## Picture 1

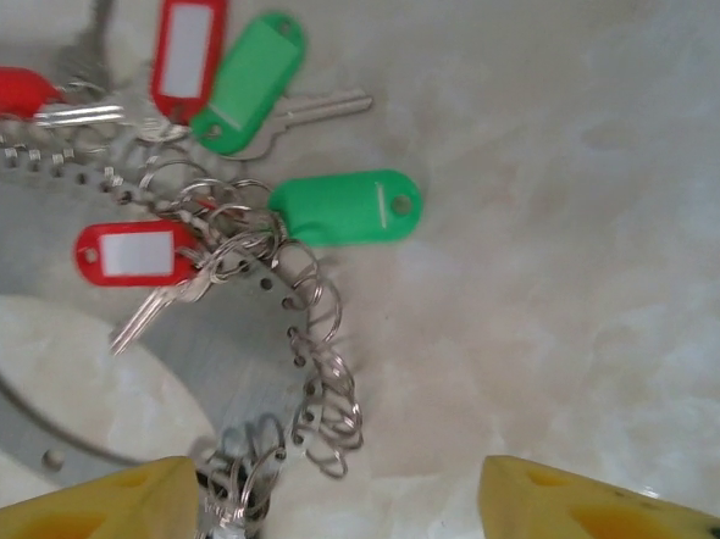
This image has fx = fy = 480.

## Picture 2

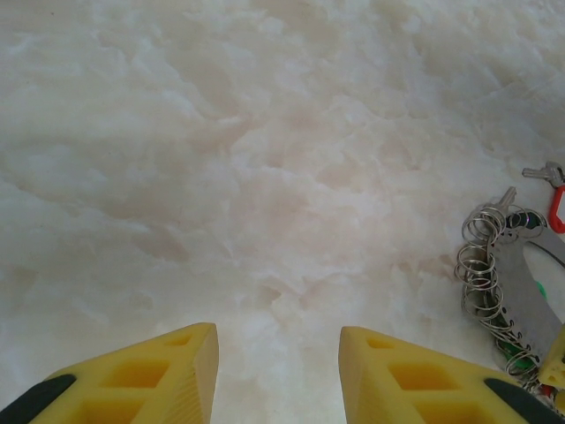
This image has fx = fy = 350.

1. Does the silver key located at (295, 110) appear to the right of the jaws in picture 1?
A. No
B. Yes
A
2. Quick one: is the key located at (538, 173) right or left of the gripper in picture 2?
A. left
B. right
B
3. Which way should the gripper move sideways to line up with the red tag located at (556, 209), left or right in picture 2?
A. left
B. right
B
